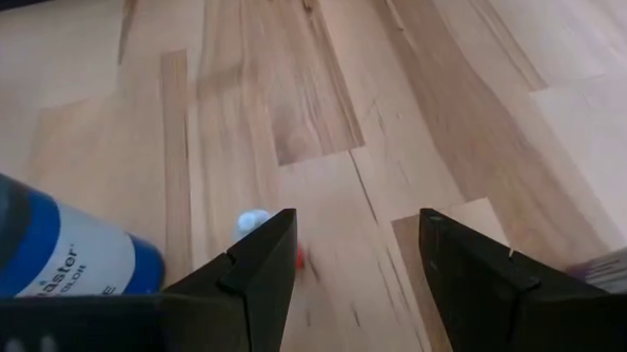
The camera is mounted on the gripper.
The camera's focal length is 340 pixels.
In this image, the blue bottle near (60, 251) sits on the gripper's left.
